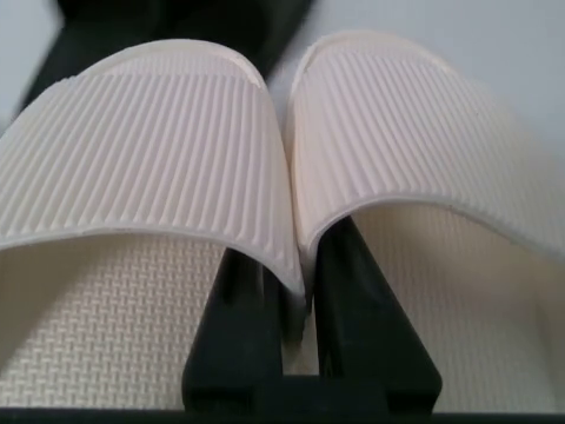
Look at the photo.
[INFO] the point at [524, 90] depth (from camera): 312 mm.
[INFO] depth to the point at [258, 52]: 314 mm.
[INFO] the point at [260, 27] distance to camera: 322 mm.
